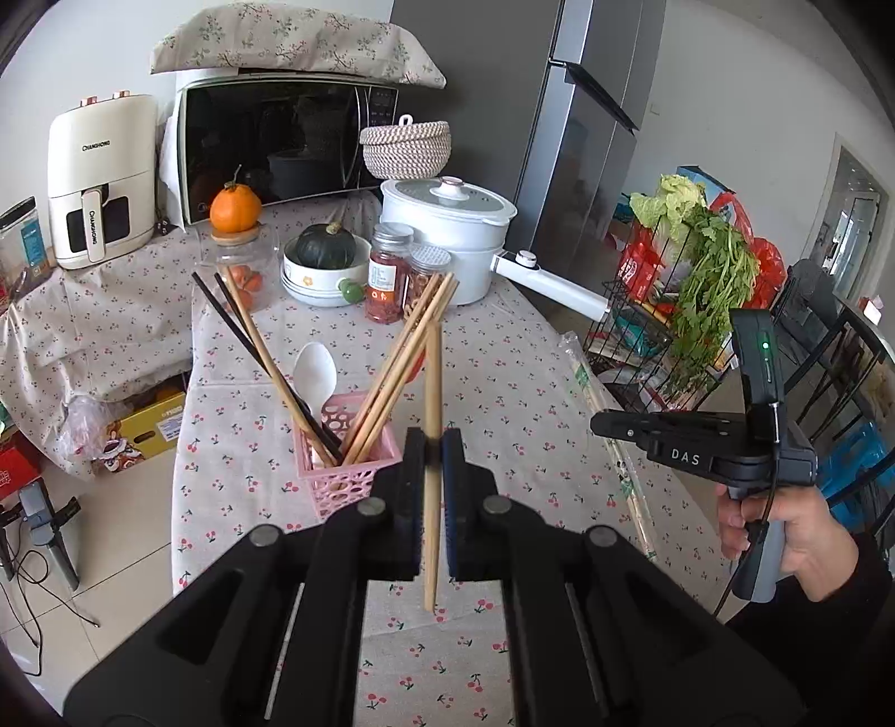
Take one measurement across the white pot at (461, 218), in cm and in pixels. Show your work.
Actual size ≈ 19.2 cm
Edge pixels: (381, 214), (493, 255)
Size in the image = √((493 − 381)² + (255 − 214)²) = 119 px
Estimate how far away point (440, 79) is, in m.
0.56
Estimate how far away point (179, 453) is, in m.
0.29
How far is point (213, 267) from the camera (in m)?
0.42
